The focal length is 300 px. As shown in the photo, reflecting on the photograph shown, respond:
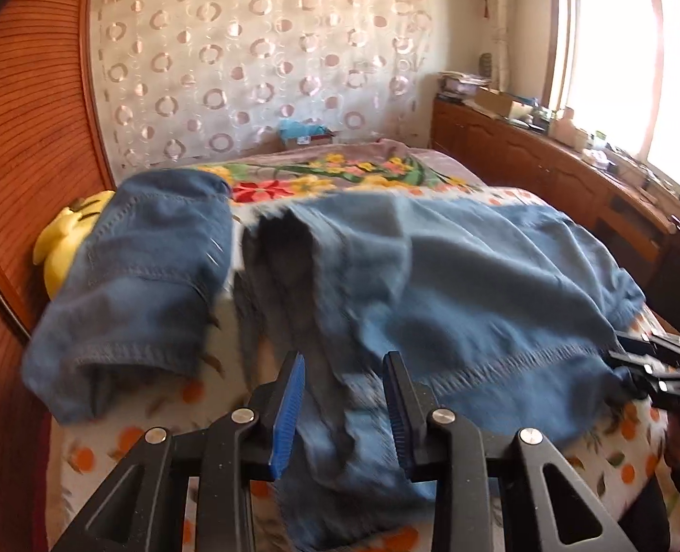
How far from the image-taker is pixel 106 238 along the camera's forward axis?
21.0 centimetres

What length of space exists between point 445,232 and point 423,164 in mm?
1159

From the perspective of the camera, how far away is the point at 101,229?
0.22m

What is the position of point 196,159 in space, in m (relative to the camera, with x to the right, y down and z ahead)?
(-0.950, -0.782, 1.688)

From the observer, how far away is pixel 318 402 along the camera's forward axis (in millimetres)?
138

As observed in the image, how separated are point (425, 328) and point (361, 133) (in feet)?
6.59

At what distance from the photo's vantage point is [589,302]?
0.19 metres

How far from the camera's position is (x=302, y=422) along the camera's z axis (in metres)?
0.13

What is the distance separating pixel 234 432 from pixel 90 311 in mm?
160

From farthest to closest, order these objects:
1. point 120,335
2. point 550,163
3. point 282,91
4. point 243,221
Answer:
point 282,91
point 550,163
point 243,221
point 120,335

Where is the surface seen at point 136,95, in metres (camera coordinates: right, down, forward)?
(-1.268, -1.146, 1.249)

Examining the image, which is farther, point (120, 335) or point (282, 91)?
point (282, 91)

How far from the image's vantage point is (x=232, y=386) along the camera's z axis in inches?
7.06

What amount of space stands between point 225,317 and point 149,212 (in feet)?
0.46

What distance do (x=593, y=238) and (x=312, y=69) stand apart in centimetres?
184.5

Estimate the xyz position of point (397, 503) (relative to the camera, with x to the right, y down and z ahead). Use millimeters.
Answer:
(25, 100, 100)

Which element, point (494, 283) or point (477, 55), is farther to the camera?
point (477, 55)

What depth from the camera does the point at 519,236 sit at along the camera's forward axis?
27.4cm

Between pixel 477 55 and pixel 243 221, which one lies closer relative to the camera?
pixel 243 221

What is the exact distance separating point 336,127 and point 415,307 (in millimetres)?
1952

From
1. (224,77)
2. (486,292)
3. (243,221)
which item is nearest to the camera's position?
(486,292)

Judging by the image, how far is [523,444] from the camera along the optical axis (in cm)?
5.6

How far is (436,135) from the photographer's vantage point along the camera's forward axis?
6.416ft
